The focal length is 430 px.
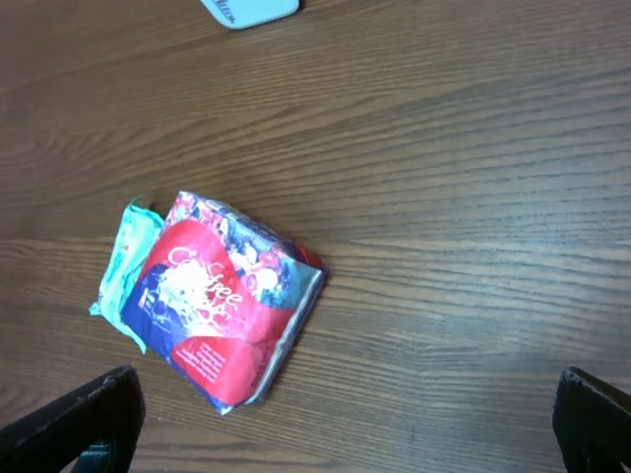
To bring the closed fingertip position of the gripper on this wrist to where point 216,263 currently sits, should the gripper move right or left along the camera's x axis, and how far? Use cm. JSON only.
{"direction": "left", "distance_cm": 7.7}

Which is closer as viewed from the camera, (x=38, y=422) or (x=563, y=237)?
(x=38, y=422)

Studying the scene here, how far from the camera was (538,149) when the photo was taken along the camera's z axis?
284mm

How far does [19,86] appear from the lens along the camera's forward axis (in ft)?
1.938

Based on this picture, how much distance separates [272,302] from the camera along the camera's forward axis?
29.7 cm

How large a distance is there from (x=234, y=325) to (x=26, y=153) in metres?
0.430

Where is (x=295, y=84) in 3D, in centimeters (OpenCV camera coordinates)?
(-1.8, -13.8, 38.8)

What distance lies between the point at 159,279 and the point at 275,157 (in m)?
0.141

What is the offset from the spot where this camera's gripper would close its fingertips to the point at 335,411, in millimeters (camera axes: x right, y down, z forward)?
(9, 96, 221)

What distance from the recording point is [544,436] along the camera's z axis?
0.830 ft

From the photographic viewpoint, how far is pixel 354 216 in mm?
338

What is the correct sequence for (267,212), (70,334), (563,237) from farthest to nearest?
(70,334)
(267,212)
(563,237)

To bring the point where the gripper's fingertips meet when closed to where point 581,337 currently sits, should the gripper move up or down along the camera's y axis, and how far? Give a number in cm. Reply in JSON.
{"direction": "down", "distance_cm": 2.8}

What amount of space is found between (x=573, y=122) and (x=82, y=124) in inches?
20.07

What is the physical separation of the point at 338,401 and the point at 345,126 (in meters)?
0.218

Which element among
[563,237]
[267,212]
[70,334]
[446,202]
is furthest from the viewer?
[70,334]

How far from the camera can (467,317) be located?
0.939 ft

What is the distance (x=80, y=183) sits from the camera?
49.5 centimetres

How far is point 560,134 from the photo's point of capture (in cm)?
27.9

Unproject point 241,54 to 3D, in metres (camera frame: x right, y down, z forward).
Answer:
(-0.072, -0.179, 0.423)

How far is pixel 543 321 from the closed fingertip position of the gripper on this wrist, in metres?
0.221

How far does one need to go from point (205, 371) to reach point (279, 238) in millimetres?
106

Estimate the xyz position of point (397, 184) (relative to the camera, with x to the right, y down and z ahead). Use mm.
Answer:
(64, -40, 326)

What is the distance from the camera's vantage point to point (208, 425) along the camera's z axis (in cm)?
36.3

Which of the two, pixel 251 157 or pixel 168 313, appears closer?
pixel 168 313

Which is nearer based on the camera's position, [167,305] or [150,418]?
[167,305]

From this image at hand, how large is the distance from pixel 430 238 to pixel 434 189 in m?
0.037
